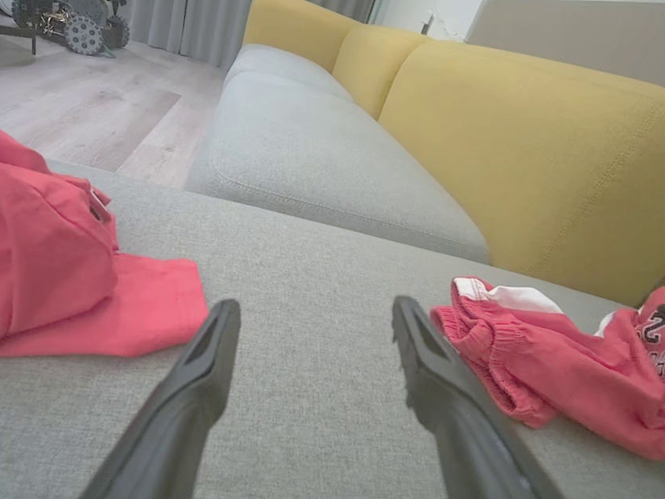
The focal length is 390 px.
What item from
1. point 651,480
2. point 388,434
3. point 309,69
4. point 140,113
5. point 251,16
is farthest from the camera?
point 251,16

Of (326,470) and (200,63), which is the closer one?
(326,470)

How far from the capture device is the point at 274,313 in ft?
0.912

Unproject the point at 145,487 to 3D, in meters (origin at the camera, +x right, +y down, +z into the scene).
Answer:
(-0.029, 0.037, 0.055)

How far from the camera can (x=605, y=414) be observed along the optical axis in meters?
0.262

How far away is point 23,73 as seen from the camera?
1621mm

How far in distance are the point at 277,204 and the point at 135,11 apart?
3.341 m

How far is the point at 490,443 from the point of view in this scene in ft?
0.208

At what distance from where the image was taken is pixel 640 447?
0.266 m

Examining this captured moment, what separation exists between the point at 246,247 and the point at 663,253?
2.540ft

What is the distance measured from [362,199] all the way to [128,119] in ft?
4.448

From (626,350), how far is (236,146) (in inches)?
23.56

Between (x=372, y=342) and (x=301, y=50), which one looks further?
(x=301, y=50)

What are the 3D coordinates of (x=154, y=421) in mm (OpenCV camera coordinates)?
(-32, 31, 66)

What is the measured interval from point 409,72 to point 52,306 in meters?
1.460

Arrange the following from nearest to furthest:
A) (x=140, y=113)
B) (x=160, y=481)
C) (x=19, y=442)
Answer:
1. (x=160, y=481)
2. (x=19, y=442)
3. (x=140, y=113)

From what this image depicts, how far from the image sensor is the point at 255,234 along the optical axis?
1.245ft

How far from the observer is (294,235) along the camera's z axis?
407 millimetres

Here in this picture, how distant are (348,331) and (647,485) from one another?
236 mm

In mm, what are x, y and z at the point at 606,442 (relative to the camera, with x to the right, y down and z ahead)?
(206, 145, 283)

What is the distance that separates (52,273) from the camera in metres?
0.181

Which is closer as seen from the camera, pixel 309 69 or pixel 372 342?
pixel 372 342

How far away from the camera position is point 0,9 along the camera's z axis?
7.902 feet
